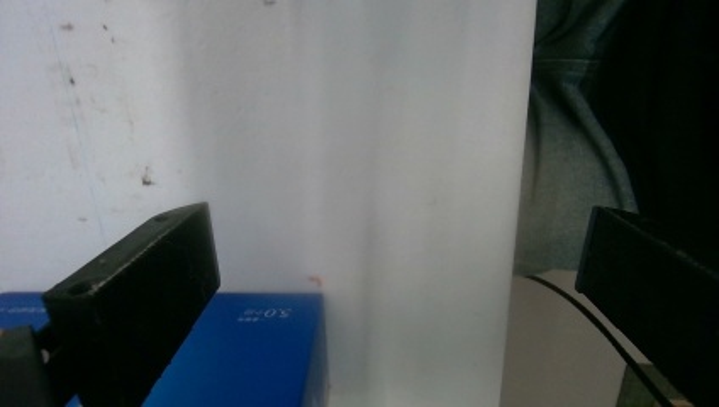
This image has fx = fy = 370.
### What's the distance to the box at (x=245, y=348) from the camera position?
0.212 meters

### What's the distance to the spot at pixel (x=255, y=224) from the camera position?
0.261 meters

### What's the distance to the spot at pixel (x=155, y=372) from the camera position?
0.071 meters

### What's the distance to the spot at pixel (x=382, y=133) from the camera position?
0.244 meters

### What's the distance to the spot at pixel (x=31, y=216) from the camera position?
0.261 meters

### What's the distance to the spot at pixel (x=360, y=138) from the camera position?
0.245 meters

